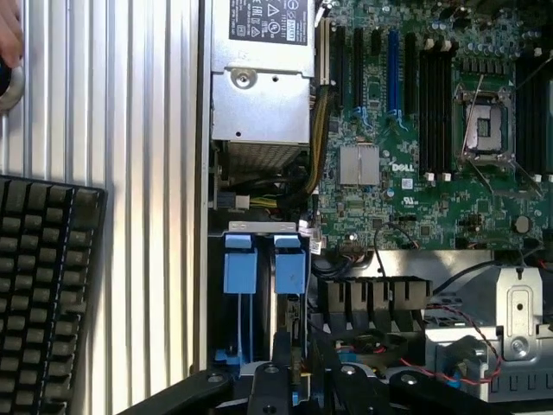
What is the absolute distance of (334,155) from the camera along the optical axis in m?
0.367

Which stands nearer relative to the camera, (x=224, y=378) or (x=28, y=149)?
(x=224, y=378)

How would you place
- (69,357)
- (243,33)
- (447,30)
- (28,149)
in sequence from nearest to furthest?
(243,33) → (69,357) → (28,149) → (447,30)

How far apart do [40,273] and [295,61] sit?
29.4cm

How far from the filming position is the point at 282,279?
0.730ft

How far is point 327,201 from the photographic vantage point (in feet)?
1.197

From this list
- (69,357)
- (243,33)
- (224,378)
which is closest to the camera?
(224,378)

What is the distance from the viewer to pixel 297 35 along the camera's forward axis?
216 mm

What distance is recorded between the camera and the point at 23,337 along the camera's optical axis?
1.030 ft

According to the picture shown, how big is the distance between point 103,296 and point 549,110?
0.542 m

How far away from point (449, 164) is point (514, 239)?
121mm

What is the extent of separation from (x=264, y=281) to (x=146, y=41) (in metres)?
0.291

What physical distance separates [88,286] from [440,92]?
430 mm

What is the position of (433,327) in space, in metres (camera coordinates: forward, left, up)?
(0.303, -0.141, -0.104)

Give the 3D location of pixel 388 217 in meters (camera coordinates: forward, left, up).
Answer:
(0.374, -0.124, -0.006)

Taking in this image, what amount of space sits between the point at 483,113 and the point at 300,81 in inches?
11.18

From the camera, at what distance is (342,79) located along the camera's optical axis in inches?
14.22

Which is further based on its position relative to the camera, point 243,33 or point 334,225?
point 334,225

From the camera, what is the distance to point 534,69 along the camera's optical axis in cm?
39.3

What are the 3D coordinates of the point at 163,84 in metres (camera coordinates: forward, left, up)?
(0.367, 0.122, 0.138)

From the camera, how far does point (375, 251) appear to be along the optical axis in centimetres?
34.7

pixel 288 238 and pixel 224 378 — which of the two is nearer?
pixel 224 378

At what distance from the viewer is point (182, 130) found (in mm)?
369
